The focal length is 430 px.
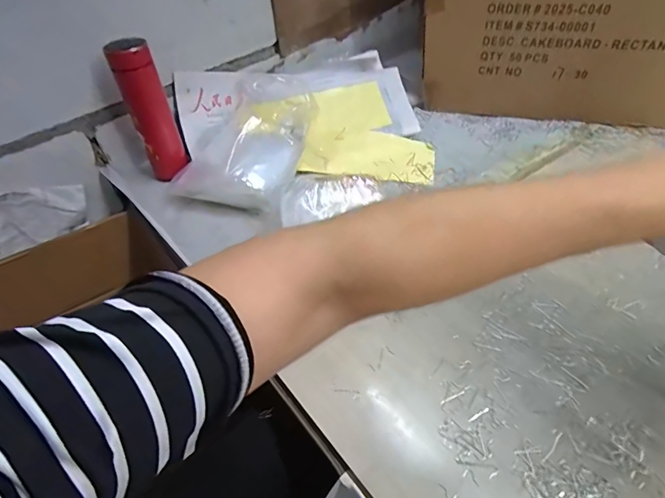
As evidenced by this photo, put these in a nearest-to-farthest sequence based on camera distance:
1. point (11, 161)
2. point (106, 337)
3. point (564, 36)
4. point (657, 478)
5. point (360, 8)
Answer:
point (106, 337)
point (657, 478)
point (11, 161)
point (564, 36)
point (360, 8)

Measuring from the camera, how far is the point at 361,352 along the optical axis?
1.631ft

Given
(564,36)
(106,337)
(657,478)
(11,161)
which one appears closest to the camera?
(106,337)

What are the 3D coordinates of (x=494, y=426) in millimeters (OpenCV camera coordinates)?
(163, 179, 438)

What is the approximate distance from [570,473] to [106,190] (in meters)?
0.842

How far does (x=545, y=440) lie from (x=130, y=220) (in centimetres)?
69.9

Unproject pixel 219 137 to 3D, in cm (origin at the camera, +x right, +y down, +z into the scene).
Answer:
(-21.5, -21.2, 82.8)

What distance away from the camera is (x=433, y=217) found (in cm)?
24.1

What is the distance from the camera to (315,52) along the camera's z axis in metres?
1.026

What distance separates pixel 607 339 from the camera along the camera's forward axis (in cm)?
49.8

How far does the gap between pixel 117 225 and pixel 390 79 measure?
60.8cm

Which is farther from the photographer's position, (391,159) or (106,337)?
(391,159)

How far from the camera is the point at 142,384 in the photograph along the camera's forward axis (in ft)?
0.633

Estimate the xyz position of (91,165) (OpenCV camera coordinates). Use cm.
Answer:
(-45.1, -15.7, 81.3)

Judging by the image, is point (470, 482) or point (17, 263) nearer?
point (470, 482)

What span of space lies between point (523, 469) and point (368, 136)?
0.626 m

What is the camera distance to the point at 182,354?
0.197 metres

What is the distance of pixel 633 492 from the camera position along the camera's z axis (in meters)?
0.384

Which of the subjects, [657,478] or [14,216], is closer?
[657,478]

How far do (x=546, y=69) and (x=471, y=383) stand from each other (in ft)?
2.134

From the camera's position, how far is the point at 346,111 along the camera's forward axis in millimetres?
877

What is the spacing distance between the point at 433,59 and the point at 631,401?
0.704 m

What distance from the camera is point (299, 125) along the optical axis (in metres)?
0.850
